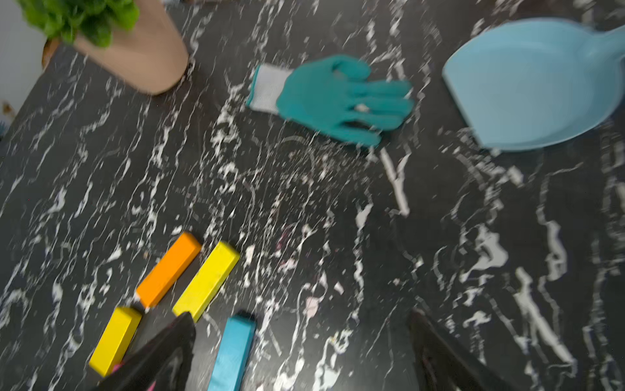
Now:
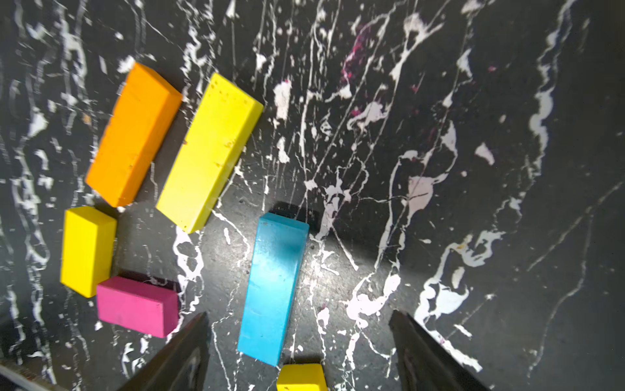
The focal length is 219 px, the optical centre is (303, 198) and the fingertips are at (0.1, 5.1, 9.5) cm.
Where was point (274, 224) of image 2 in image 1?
[237, 322]
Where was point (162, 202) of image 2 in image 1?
[177, 306]
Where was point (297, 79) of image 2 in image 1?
[257, 246]
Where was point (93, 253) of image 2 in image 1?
[121, 339]
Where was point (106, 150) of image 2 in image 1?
[154, 273]
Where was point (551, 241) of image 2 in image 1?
[374, 337]
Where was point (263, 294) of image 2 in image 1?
[223, 372]
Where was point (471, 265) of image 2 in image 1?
[339, 352]
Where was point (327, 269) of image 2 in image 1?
[263, 355]
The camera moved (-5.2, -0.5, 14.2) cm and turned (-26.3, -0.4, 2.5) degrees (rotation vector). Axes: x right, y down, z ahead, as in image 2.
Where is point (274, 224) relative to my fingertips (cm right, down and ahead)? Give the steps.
Same point in image 1: (237, 322)
Lens distortion: small, but non-square pixels can throw off triangulation
Depth ≈ 12.7 cm
Right of the camera = (x − centre x) × depth / focal length = (274 − 303) × 12.7 / 219 = -1.7 cm
Down from the camera = (y − centre y) × depth / focal length = (224 − 198) × 12.7 / 219 = 1.5 cm
Offset = (right, down, depth) − fingertips = (-1.7, 1.5, 12.7) − (0.1, 5.1, 9.5) = (-1.8, -3.6, 3.2) cm
Between the fingers? no
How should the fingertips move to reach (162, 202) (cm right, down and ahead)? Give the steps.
Same point in image 1: (177, 306)
Lens distortion: small, but non-square pixels can throw off triangulation
Depth ≈ 14.4 cm
Right of the camera = (x − centre x) × depth / focal length = (162 − 303) × 14.4 / 219 = -9.3 cm
Down from the camera = (y − centre y) × depth / focal length = (202 − 198) × 14.4 / 219 = 0.3 cm
Offset = (right, down, depth) − fingertips = (-9.3, 0.3, 14.4) − (0.1, 5.1, 9.5) = (-9.4, -4.8, 4.9) cm
Between the fingers? no
